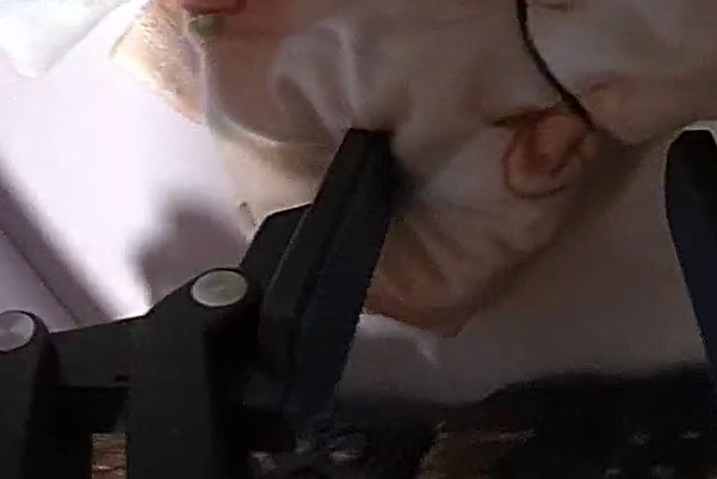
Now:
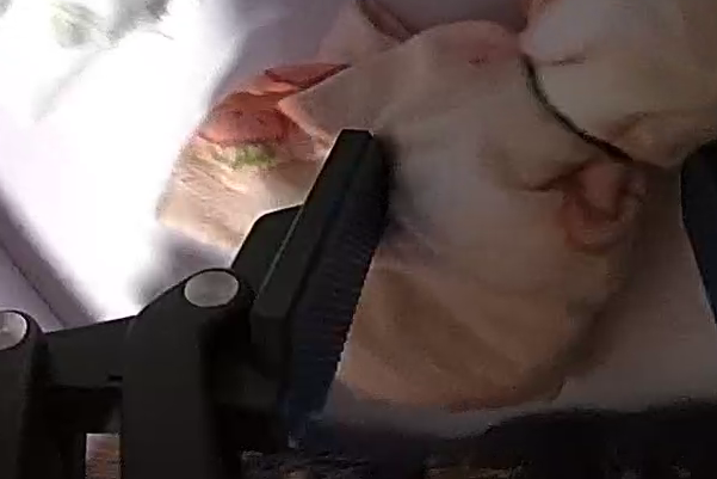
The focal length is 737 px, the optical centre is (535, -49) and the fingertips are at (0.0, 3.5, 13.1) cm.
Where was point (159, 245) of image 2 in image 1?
[156, 206]
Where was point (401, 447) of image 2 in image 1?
[407, 411]
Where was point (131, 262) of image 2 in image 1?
[125, 225]
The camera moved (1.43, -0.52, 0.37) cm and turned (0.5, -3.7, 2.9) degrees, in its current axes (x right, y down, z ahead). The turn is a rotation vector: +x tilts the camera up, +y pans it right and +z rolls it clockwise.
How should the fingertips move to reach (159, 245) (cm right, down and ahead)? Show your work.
In image 1: (156, 206)
Lens distortion: too large to triangulate
Depth ~ 14.7 cm
Right of the camera ~ -8.9 cm
Down from the camera ~ 6.9 cm
Offset = (right, down, depth) - fingertips = (-8.9, 6.9, 14.7) - (0.0, 3.5, 13.1) = (-8.9, 3.4, 1.6) cm
Would closing now pinch that exact spot? no
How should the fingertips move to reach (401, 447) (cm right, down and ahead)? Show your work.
In image 1: (407, 411)
Lens distortion: too large to triangulate
Depth ~ 14.7 cm
Right of the camera ~ -3.3 cm
Down from the camera ~ 12.0 cm
Offset = (right, down, depth) - fingertips = (-3.3, 12.0, 14.7) - (0.0, 3.5, 13.1) = (-3.3, 8.5, 1.6) cm
Would closing now pinch that exact spot? no
